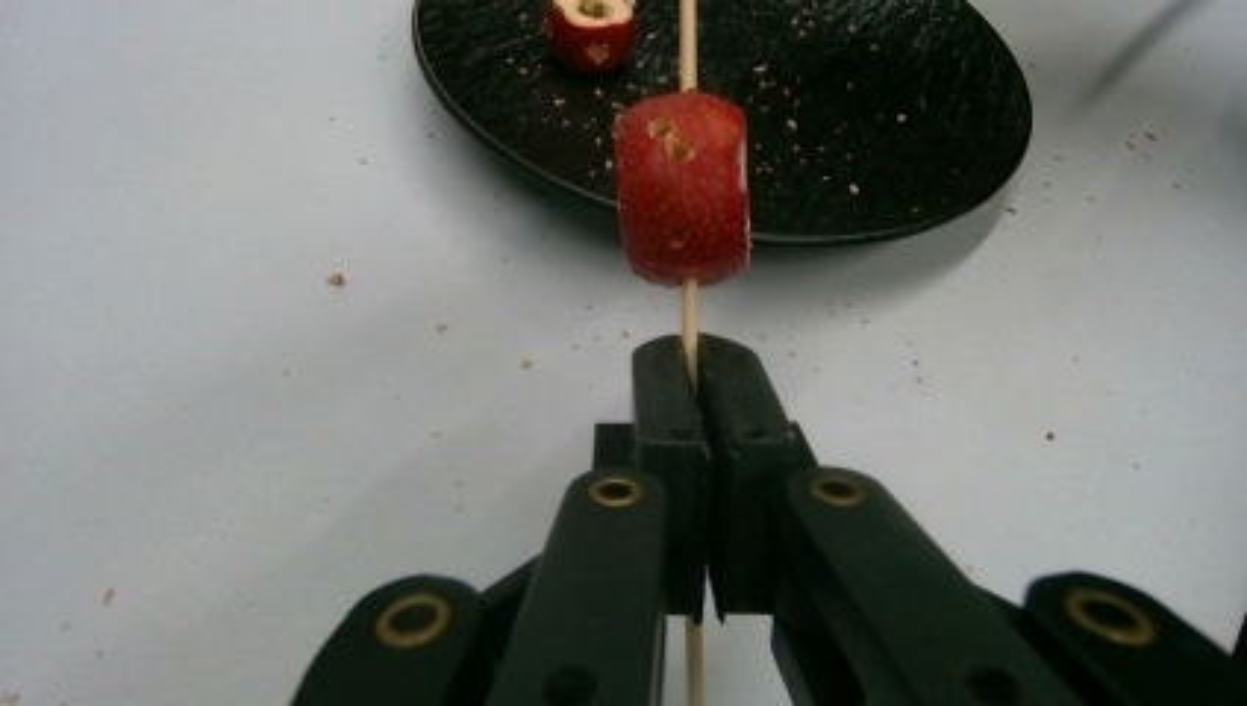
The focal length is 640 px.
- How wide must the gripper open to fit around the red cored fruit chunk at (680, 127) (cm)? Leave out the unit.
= 1.6
